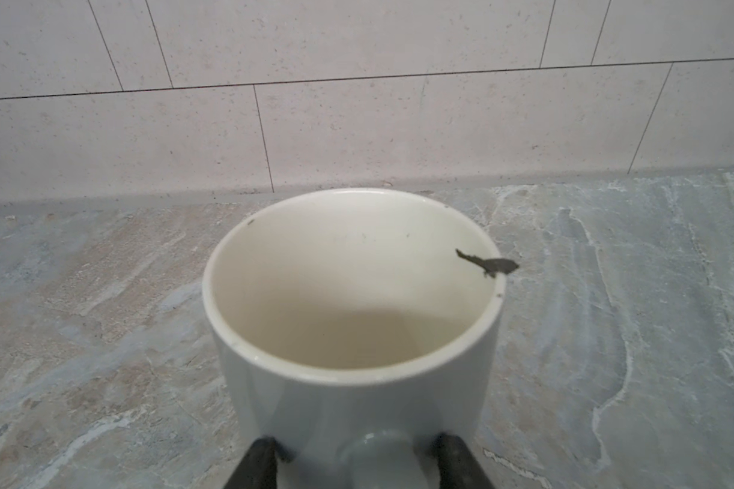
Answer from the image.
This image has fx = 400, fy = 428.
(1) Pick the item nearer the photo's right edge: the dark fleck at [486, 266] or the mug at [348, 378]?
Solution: the dark fleck
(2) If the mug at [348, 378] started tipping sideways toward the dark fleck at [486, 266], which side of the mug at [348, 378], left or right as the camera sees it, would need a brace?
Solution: right
